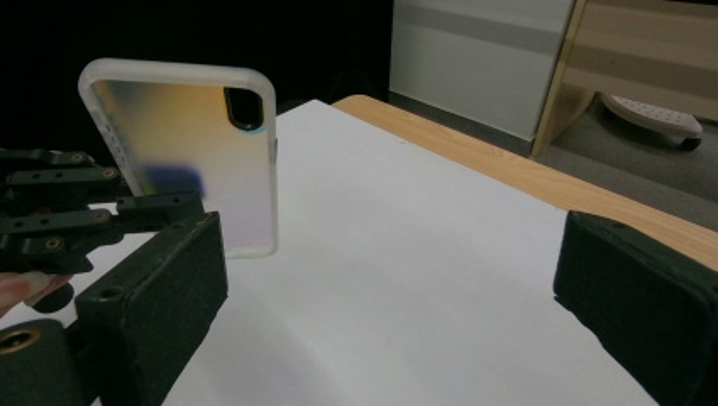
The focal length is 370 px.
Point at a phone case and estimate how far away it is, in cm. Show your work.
Pixel: (183, 114)
Edges: (114, 157), (275, 157)
Size in the image = 275 − 114 = 161 px
Real size ≈ 7.6 cm
Distance from the camera = focal length × real size / size in the image = 370 × 7.6 / 161 = 17.5 cm
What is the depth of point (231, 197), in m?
0.214
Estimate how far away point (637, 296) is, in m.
0.071
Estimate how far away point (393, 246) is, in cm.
36.3
